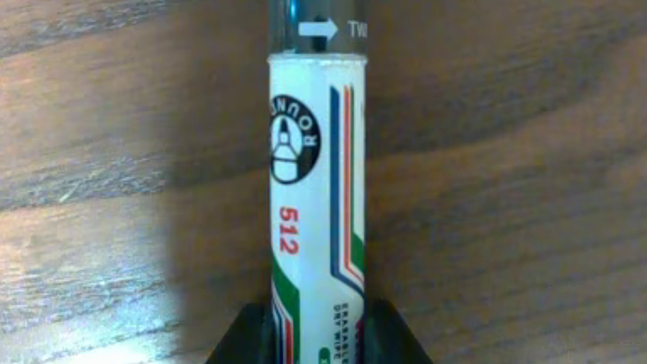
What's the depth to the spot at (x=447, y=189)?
96 millimeters
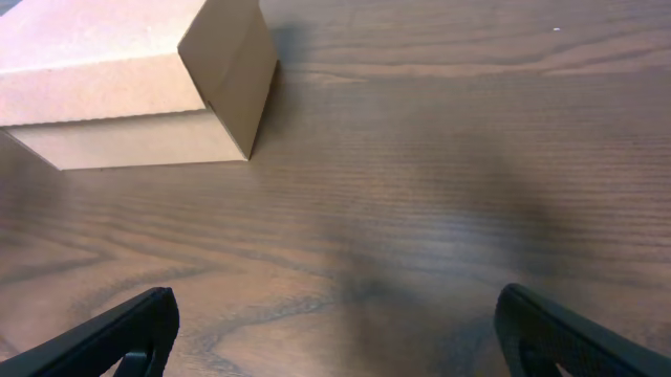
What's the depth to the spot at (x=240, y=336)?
198 millimeters
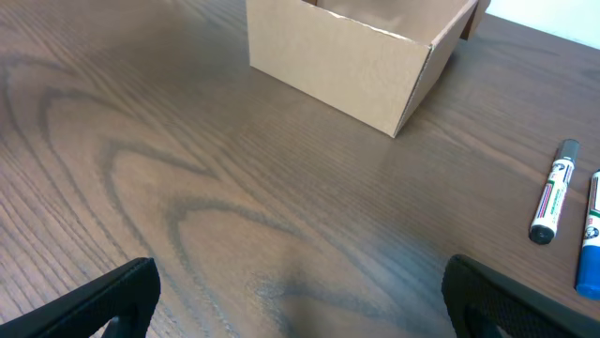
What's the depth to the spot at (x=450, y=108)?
343 millimeters
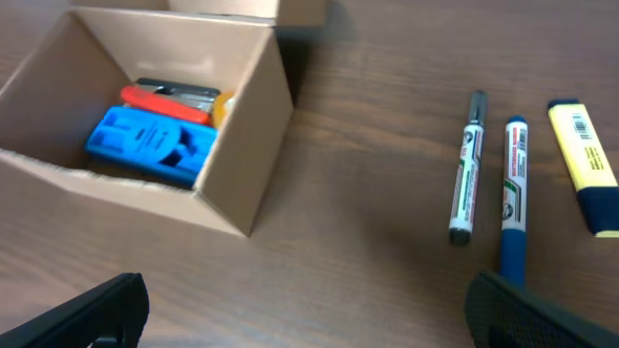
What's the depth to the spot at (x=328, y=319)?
247 millimeters
